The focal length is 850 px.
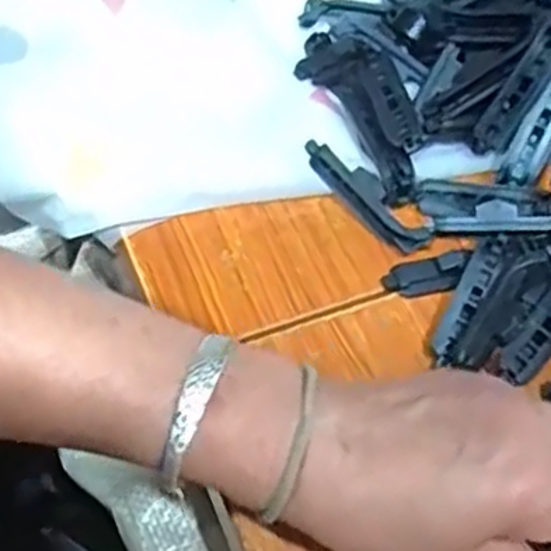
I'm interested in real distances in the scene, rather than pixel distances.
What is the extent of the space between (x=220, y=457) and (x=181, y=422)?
1.8cm

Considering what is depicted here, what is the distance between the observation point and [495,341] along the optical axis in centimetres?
39.5

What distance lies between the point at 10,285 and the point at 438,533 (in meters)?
0.168

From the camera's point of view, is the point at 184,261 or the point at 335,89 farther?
the point at 335,89

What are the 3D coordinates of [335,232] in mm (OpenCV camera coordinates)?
(30, -22, 434)

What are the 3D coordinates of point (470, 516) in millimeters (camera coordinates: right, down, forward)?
(64, 80, 286)

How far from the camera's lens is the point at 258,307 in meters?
0.406

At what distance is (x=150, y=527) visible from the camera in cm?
44.0

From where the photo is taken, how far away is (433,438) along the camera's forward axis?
0.961 feet

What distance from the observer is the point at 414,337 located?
0.412 meters

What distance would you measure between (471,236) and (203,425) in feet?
0.639

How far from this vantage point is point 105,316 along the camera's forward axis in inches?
11.89

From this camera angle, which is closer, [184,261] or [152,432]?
[152,432]

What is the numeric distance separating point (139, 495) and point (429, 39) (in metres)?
0.296

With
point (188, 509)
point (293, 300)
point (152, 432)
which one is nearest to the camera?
point (152, 432)

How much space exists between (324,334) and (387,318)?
3.3 cm

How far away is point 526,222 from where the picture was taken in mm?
425

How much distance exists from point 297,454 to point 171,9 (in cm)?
26.9

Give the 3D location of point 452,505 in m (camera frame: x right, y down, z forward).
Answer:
(0.058, 0.076, 0.286)

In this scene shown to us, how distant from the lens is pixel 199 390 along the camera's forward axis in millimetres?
292

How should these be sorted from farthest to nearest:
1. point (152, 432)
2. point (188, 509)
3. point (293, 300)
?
point (188, 509), point (293, 300), point (152, 432)

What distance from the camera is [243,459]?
0.291 metres
